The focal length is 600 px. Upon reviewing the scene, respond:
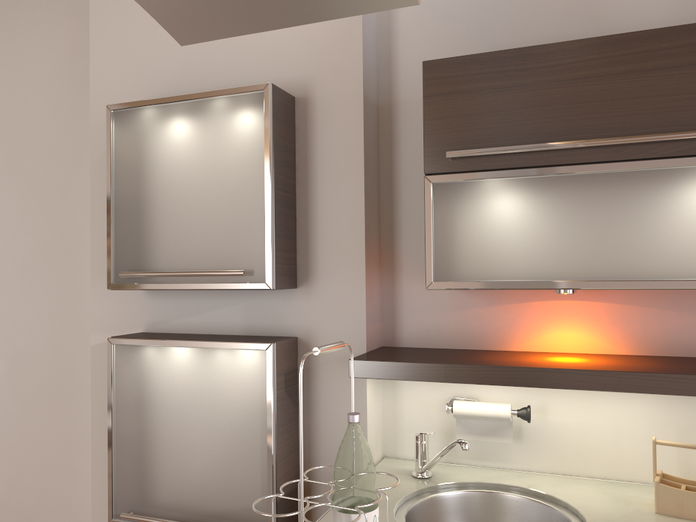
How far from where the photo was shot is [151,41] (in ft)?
6.86

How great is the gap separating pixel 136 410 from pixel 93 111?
1078 mm

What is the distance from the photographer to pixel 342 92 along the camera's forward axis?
6.00 feet

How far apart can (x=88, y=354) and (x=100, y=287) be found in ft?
1.20

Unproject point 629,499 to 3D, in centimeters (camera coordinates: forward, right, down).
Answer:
(155, 72, 61)

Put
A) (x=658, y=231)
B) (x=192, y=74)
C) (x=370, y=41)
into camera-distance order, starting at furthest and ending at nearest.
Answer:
(x=192, y=74)
(x=370, y=41)
(x=658, y=231)

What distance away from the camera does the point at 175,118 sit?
1.86 meters

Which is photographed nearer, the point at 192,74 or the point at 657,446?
the point at 657,446

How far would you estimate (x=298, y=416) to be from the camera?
1.86m

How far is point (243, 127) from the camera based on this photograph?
5.81 feet

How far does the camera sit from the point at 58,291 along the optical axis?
242 cm

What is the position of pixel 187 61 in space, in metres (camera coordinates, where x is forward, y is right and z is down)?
(2.03, -0.54, -0.67)

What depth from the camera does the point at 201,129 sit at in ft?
5.98

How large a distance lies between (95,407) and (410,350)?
1.17m

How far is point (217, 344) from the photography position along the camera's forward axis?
1.78 metres

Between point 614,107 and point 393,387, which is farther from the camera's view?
point 393,387

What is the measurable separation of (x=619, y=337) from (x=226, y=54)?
149 centimetres

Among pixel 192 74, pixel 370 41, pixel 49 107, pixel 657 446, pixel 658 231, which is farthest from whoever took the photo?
pixel 49 107

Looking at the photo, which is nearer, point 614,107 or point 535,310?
point 614,107

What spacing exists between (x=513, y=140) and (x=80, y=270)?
1.75 m

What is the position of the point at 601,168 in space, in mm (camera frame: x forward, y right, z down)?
(1415, 596, -216)

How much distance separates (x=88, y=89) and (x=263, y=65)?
2.89ft

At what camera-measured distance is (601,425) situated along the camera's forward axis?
66.8 inches
